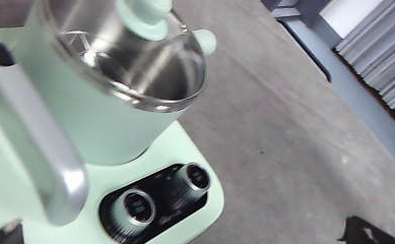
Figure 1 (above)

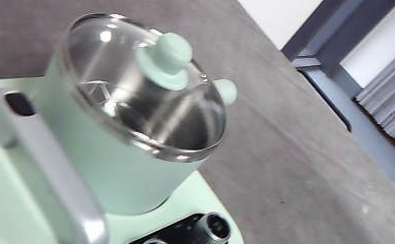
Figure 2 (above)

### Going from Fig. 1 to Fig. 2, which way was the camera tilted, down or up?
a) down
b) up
b

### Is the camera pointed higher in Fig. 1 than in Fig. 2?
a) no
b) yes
a

